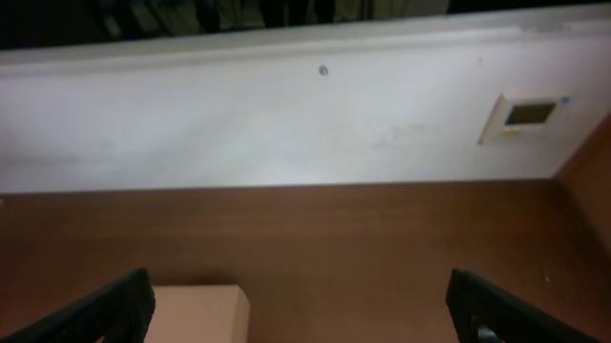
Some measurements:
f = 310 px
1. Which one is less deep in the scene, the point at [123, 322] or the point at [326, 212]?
the point at [123, 322]
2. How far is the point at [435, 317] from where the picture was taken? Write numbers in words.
fifty-eight centimetres
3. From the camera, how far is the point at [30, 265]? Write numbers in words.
seventy-three centimetres
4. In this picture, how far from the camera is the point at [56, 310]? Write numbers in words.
sixty-six centimetres
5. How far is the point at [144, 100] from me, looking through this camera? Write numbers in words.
sixty-four centimetres
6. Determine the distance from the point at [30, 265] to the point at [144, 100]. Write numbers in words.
fifty centimetres
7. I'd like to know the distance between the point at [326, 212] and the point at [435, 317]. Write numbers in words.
thirty-two centimetres
